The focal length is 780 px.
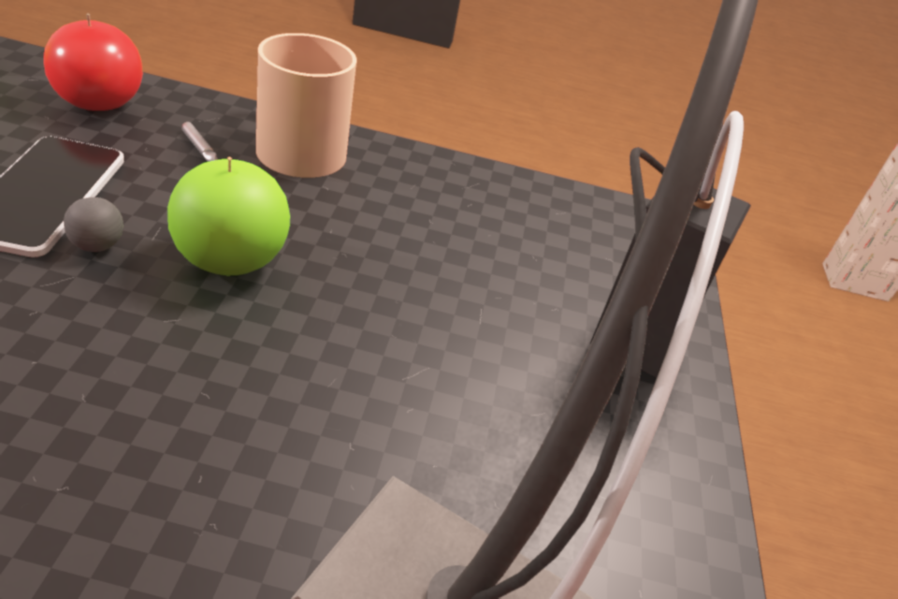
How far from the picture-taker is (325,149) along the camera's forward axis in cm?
66.3

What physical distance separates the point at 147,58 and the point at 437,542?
214.2cm

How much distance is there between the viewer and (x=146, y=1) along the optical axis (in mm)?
2427

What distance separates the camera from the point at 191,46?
2.251 m

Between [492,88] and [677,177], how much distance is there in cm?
223.7

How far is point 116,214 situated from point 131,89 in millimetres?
191

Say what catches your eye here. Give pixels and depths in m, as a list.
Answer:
- ball (93, 224): 0.529 m
- phone (50, 191): 0.583 m

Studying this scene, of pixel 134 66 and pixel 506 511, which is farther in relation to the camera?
pixel 134 66

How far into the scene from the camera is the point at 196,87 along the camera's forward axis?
2.486 feet

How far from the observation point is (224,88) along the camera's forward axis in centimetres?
209.9

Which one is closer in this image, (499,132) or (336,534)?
(336,534)

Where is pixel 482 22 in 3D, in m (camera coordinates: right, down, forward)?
(0.120, -0.995, 2.800)

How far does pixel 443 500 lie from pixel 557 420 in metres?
0.211

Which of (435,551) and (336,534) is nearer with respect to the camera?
(435,551)

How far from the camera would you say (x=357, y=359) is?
20.46 inches

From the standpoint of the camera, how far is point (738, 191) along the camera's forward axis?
218.0cm

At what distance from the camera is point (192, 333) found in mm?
511

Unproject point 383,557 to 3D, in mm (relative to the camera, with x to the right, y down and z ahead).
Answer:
(-27, 105, 317)
